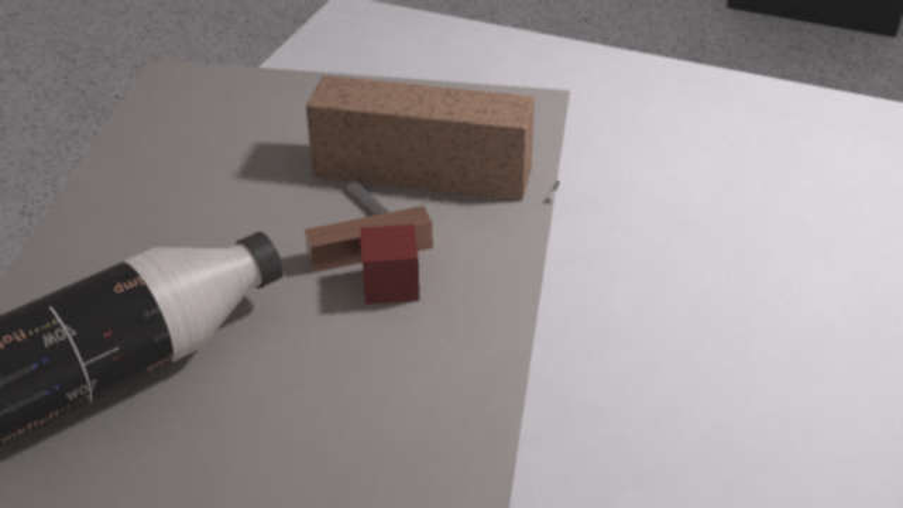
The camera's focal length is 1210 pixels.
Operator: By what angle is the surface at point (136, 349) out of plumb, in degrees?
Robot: 12
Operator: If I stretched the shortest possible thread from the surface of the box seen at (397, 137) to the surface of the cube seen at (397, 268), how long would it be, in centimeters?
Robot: 7.7
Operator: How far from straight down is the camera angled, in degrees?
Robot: 51
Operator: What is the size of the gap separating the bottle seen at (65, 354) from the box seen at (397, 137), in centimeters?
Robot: 11.0
